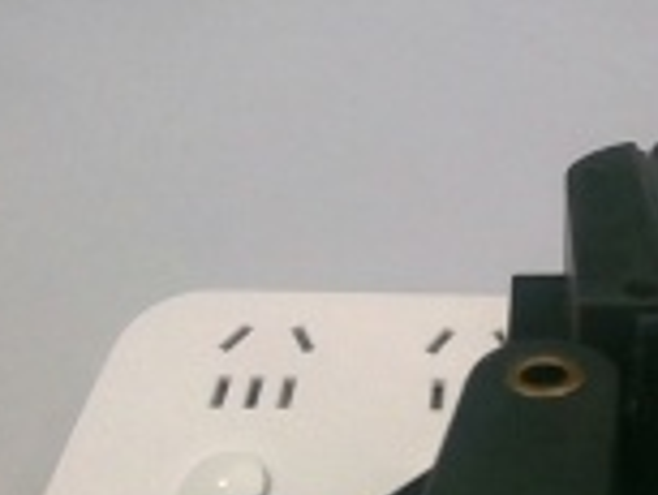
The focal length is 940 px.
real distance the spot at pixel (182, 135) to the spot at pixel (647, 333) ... 10.4in
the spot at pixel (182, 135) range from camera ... 12.7in
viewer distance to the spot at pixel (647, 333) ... 2.8in
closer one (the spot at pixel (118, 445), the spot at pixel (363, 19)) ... the spot at pixel (118, 445)
